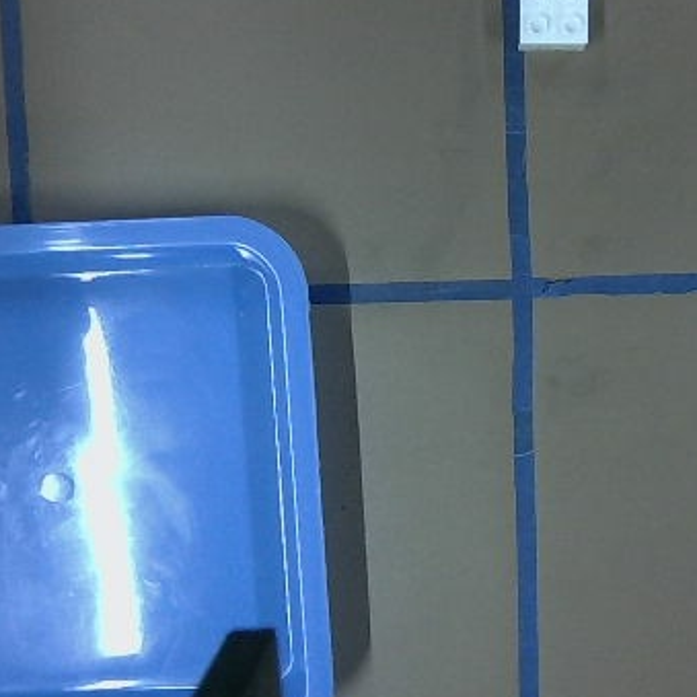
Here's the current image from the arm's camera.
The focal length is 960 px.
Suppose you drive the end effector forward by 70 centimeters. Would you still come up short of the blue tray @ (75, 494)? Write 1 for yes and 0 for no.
0
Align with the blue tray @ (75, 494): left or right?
left
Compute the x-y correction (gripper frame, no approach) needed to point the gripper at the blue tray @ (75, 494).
left 22.5 centimeters; down 7.6 centimeters
